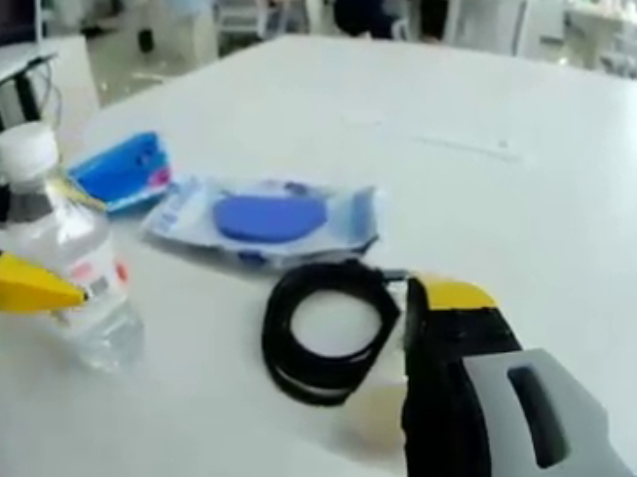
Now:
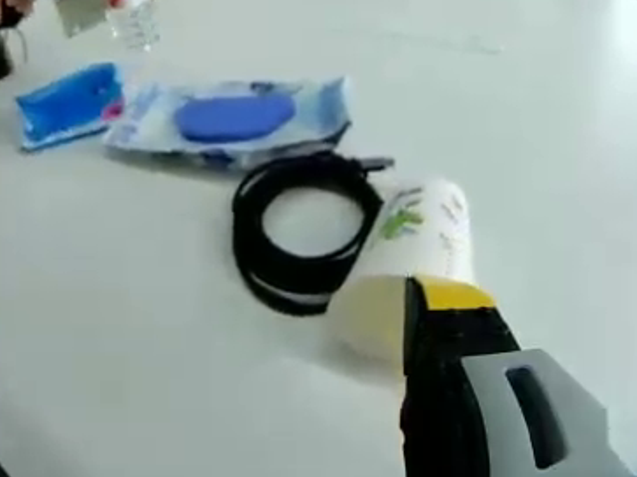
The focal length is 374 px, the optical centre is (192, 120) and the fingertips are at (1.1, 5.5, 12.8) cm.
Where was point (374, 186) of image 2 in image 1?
[394, 296]
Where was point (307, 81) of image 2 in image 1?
[340, 186]
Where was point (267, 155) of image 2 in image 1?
[299, 260]
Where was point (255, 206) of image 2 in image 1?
[284, 305]
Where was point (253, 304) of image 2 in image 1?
[278, 396]
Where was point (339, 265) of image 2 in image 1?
[358, 366]
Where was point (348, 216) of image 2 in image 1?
[368, 322]
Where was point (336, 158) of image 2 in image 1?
[361, 267]
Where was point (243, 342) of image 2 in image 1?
[266, 428]
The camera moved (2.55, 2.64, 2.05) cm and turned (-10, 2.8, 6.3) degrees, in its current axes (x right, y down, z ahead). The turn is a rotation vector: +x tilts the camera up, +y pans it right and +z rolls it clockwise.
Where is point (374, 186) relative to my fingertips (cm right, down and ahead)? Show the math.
In image 1: (394, 296)
Lens distortion: too large to triangulate
Estimated depth ≈ 22.3 cm
Right of the camera ≈ 12.0 cm
Down from the camera ≈ 4.4 cm
From the fingertips = (right, down, depth) - fingertips = (12.0, 4.4, 22.3) - (1.1, 5.5, 12.8) = (10.9, -1.1, 9.5) cm
Between the fingers? no
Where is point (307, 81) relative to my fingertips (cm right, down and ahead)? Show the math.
In image 1: (340, 186)
Lens distortion: too large to triangulate
Estimated depth ≈ 34.9 cm
Right of the camera ≈ 11.2 cm
Down from the camera ≈ -3.8 cm
From the fingertips = (right, down, depth) - fingertips = (11.2, -3.8, 34.9) - (1.1, 5.5, 12.8) = (10.1, -9.3, 22.1) cm
Between the fingers? no
